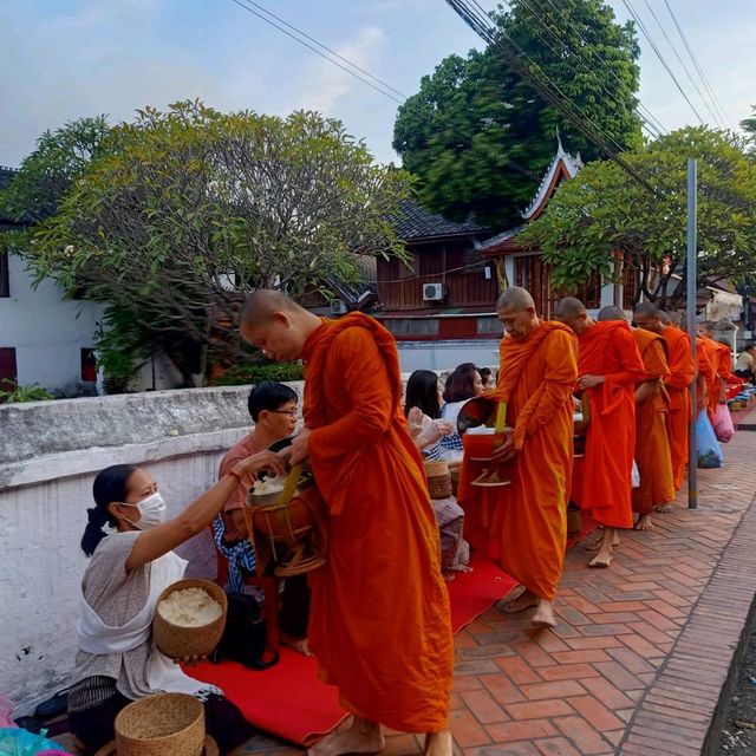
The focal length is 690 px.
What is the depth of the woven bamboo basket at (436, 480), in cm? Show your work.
Edge pixels: (436, 460), (441, 499)
Physical span: about 25.8 cm
Span in pixels = sqrt((441 - 436)^2 + (499 - 460)^2) = 39 px
Distance from the camera = focal length * physical span / span in pixels = 690 * 25.8 / 39 = 456.5 cm
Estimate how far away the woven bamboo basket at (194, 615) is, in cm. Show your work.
Edge pixels: (189, 579), (189, 661)
Physical span: about 30.5 cm
Span in pixels = 661 - 579 = 82 px
Distance from the camera = focal length * physical span / span in pixels = 690 * 30.5 / 82 = 256.6 cm
